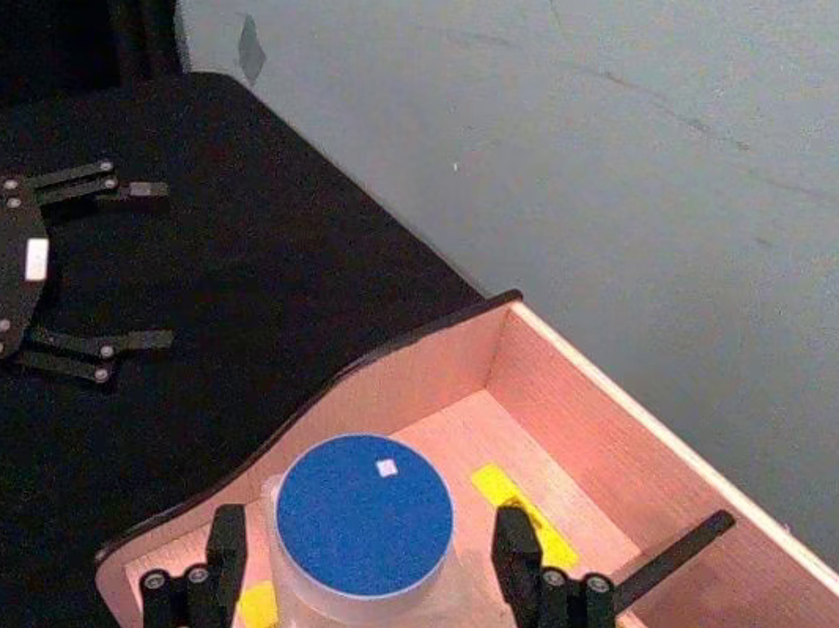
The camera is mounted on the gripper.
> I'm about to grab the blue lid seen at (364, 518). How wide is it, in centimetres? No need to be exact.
5
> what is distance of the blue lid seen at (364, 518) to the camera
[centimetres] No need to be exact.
17
